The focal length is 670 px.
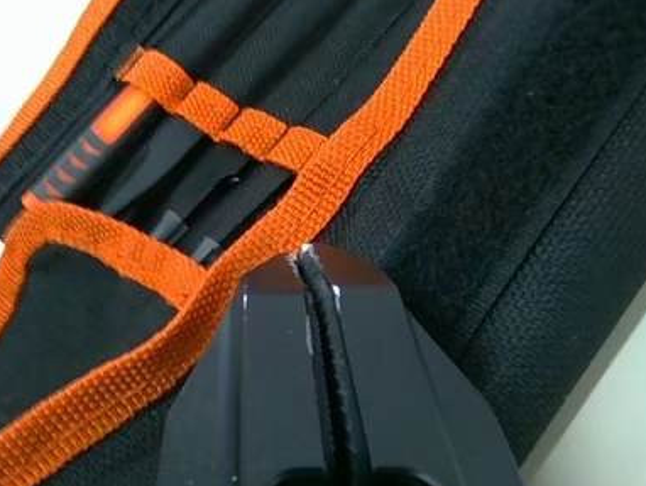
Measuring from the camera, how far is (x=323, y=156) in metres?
0.118

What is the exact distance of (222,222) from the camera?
137 millimetres

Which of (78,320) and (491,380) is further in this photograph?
(78,320)

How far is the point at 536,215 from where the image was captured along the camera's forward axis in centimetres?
10.5

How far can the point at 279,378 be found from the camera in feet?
0.215

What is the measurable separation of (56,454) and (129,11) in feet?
0.375

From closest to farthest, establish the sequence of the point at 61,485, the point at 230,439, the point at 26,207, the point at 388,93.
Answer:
the point at 230,439 < the point at 61,485 < the point at 388,93 < the point at 26,207

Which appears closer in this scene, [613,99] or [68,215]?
[613,99]

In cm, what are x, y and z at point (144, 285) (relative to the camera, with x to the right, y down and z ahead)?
(-3.6, 0.9, 13.0)

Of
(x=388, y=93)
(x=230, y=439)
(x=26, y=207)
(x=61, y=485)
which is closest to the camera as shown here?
(x=230, y=439)

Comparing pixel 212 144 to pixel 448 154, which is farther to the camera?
pixel 212 144

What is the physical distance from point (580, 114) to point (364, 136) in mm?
35

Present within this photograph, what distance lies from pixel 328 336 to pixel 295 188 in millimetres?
45

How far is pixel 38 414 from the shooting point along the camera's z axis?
0.096 meters

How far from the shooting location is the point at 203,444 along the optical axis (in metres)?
0.061

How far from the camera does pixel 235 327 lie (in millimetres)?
73

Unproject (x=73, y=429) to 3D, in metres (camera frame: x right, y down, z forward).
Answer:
(-0.038, 0.028, 0.096)

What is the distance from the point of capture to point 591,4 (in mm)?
115

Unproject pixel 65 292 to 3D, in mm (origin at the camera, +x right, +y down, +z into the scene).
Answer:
(-57, 11, 140)

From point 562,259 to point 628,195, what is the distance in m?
0.015

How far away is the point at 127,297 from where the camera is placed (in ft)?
0.431

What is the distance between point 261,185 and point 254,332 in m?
0.072

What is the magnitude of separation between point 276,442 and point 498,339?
0.164ft
